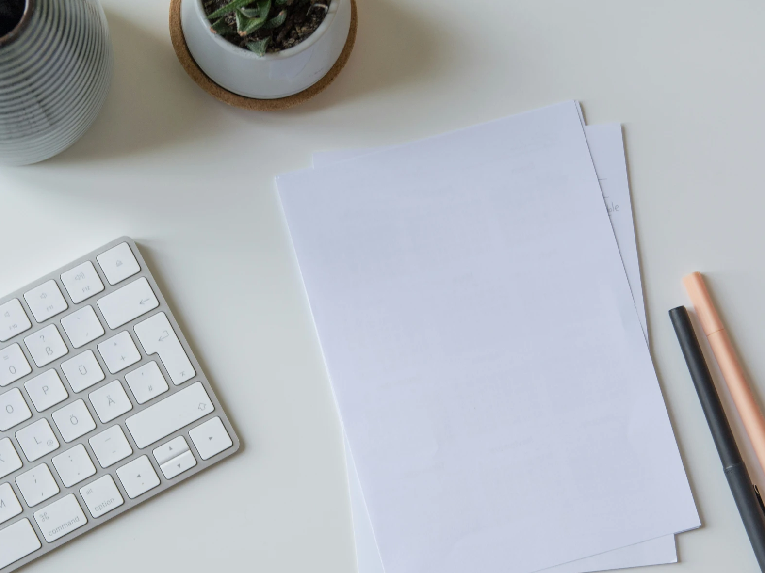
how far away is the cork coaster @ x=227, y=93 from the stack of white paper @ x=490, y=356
17.4 cm
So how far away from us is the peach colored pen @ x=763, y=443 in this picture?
46.7 cm
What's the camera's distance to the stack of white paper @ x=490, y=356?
46.4 cm
